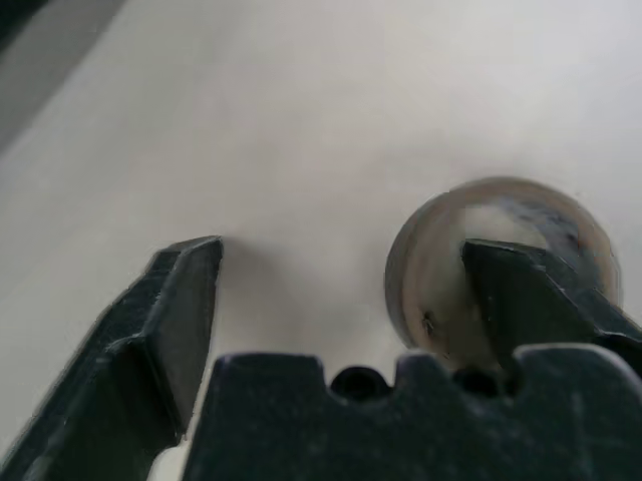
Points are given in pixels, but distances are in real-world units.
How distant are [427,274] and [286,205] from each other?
40 millimetres

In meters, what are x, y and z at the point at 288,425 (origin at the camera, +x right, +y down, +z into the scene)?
(-0.003, 0.023, 0.048)

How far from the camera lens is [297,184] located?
10.7cm

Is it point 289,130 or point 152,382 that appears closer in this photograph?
point 152,382

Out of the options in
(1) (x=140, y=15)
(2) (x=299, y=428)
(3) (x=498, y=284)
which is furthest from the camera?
(1) (x=140, y=15)

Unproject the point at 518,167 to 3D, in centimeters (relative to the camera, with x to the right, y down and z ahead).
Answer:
(5.7, -2.0, 11.0)

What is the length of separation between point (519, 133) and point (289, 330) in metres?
0.083

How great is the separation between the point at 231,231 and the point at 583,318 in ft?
0.259

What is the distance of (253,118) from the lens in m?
0.107

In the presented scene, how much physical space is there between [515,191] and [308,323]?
0.199ft

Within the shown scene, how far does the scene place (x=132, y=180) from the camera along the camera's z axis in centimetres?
10.5

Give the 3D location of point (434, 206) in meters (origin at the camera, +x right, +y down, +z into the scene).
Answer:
(0.029, -0.008, 0.095)

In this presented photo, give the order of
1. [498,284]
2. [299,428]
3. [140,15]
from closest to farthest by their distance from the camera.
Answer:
[299,428]
[498,284]
[140,15]

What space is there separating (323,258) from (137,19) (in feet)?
0.267

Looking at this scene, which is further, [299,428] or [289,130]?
[289,130]

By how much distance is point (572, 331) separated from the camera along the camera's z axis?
6.5 centimetres

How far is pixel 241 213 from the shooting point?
10.6 centimetres

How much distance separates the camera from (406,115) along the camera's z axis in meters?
0.109

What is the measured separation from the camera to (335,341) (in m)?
0.105

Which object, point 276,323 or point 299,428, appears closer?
point 299,428

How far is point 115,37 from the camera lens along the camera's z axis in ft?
0.347

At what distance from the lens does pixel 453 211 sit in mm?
95

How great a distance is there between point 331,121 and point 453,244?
0.046 metres
